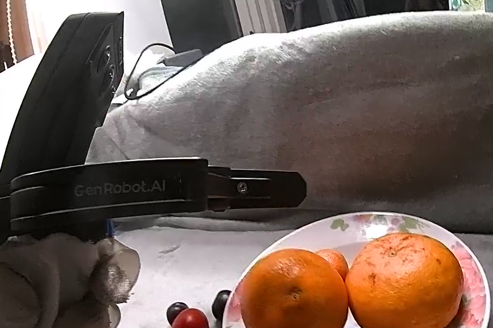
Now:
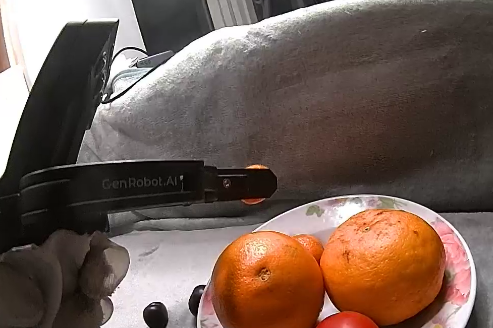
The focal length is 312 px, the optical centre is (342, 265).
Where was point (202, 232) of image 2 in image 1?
[223, 234]
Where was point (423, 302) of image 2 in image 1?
[440, 325]
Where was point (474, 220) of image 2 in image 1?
[491, 244]
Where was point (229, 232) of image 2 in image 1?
[252, 236]
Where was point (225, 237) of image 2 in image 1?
[248, 241]
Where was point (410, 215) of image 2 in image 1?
[433, 242]
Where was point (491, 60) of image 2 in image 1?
out of view
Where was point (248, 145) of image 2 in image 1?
[277, 155]
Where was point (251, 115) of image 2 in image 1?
[282, 126]
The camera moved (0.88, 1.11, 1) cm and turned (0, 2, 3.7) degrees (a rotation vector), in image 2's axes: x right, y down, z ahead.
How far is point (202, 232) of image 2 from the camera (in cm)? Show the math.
In image 1: (223, 234)
Lens distortion: too large to triangulate
Depth ≈ 33.1 cm
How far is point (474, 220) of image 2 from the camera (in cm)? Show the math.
In image 1: (491, 244)
Lens distortion: too large to triangulate
Depth ≈ 24.6 cm
